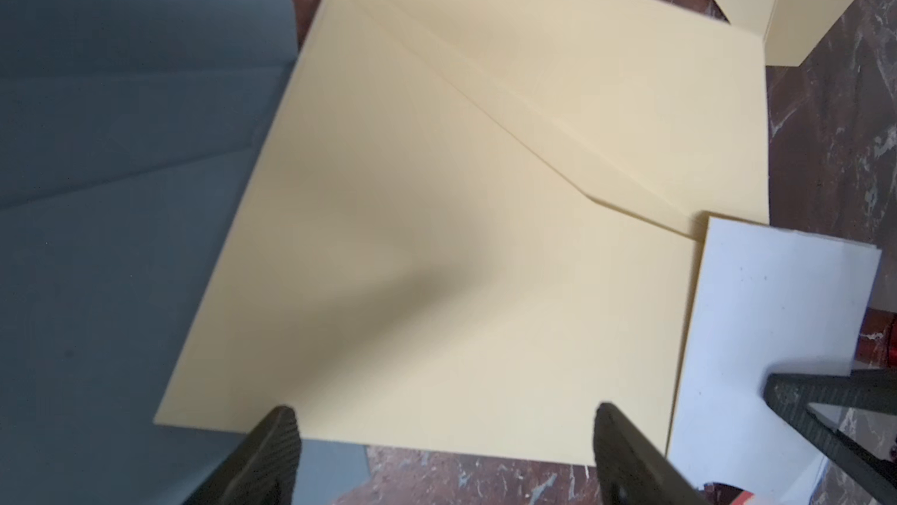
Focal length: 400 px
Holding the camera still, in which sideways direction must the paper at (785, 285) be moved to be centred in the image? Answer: Left.
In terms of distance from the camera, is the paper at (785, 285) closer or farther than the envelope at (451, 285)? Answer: Farther.
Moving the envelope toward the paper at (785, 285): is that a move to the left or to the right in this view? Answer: Right.
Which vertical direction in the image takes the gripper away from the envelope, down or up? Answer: Down.
